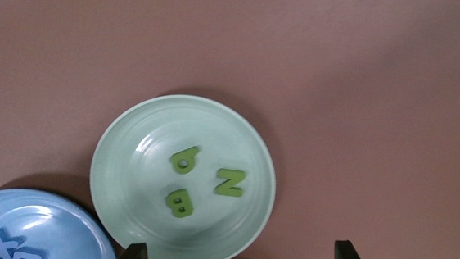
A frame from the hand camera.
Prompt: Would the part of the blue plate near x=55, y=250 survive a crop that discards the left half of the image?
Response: No.

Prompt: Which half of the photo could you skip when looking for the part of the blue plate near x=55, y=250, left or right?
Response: Right.

